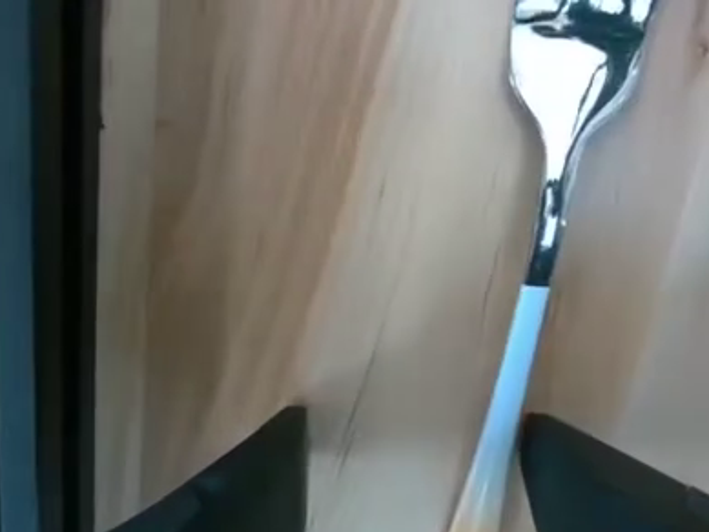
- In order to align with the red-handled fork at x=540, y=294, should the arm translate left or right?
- Right.
